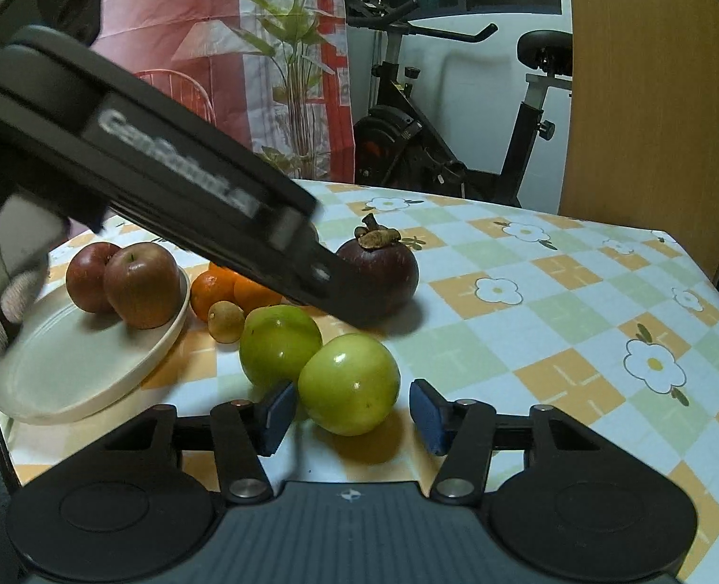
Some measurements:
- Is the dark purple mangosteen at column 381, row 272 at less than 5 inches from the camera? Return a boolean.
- False
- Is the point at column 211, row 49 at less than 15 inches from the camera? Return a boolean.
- False
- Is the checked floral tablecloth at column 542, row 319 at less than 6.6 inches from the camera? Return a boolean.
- False
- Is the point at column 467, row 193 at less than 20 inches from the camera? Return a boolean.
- False
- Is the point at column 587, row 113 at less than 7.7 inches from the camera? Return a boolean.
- False
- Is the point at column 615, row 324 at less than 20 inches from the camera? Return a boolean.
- True
